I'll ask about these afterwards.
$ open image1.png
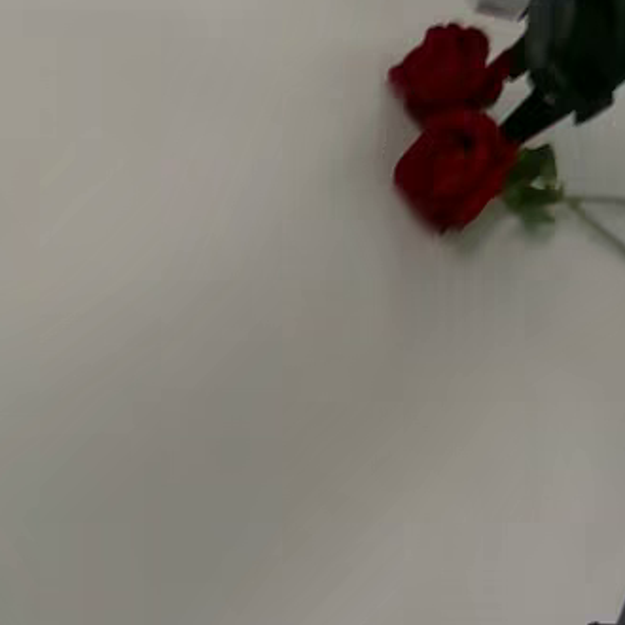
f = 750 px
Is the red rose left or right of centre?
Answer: right
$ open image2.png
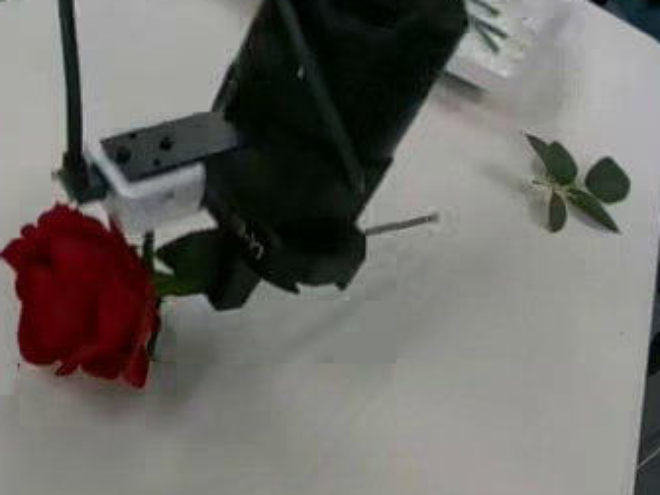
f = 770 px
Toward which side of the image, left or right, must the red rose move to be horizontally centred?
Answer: right
